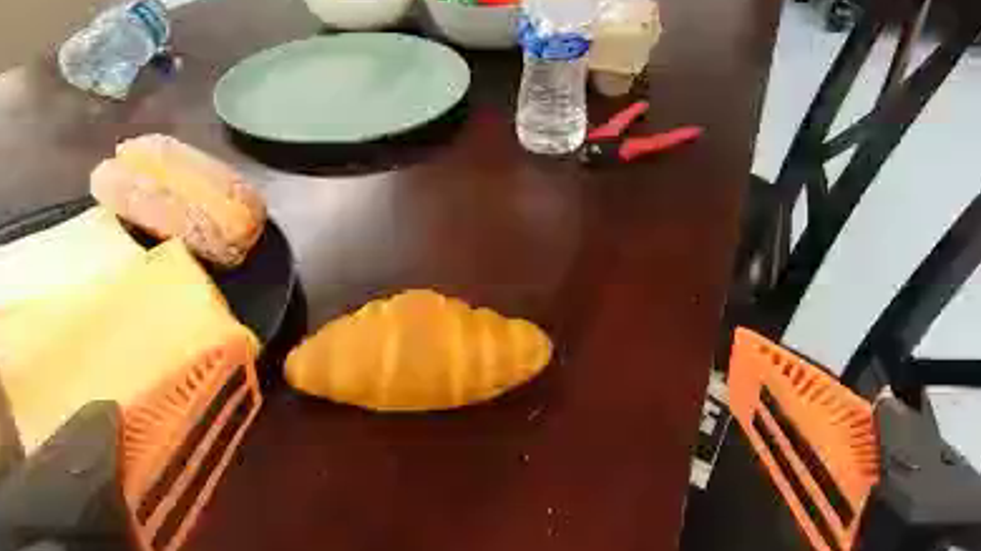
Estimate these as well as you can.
Prompt: What is the length of the golden croissant located at (413, 353) at its widest or tallest, whichever is longer? A rough figure will do.
Response: Maybe 14 centimetres.

Prompt: For the golden croissant located at (413, 353), is its width over 4.2 centimetres?
Response: Yes

Prompt: Say the depth of the golden croissant located at (413, 353). A rough figure will do.
Response: Approximately 31 centimetres.

Prompt: The white bowl located at (353, 8) is how far from the green plate located at (348, 89)? A rough figure will do.
Response: Just about 15 centimetres.

